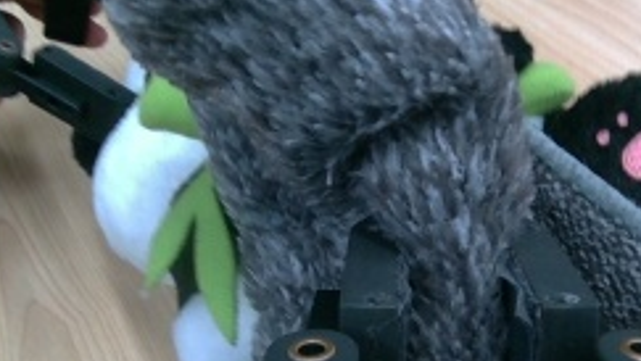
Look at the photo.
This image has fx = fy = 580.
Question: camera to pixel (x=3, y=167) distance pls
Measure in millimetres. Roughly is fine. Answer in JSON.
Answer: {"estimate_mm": 336}

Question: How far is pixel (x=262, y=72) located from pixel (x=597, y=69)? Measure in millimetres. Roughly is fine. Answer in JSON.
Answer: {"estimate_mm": 283}

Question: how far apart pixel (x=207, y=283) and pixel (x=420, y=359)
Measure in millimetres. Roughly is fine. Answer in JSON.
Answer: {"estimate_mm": 59}

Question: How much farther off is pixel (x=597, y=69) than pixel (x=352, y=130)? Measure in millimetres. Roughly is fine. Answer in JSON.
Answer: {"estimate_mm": 227}

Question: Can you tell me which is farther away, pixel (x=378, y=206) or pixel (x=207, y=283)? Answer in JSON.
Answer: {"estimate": "pixel (x=207, y=283)"}

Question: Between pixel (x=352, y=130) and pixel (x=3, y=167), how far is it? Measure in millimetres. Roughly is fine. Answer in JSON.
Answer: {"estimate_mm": 306}

